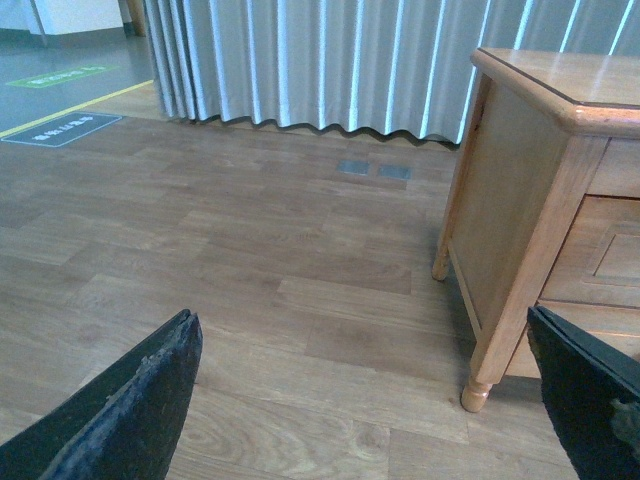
Query: What's the depth of the wooden floor seen at column 250, row 260 in this frame (m)? Reply in plain English.
Result: Depth: 1.055 m.
Query: Camera distance of the point at column 208, row 118 (m)? Reply in plain English.
Result: Depth: 2.097 m.
Query: Along the viewing direction, how far away is the point at column 544, row 85 (m)? Reply in plain English.
Result: The camera is 0.452 m from the point at column 544, row 85.
